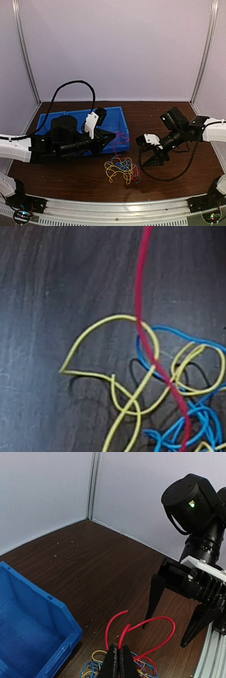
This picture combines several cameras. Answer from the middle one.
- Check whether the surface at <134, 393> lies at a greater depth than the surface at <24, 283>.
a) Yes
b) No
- b
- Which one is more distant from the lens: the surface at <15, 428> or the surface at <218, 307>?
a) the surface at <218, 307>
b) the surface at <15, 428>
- a
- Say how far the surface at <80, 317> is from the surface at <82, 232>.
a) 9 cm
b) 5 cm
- a
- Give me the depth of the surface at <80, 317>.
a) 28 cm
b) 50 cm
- a
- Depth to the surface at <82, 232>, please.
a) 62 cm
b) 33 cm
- b
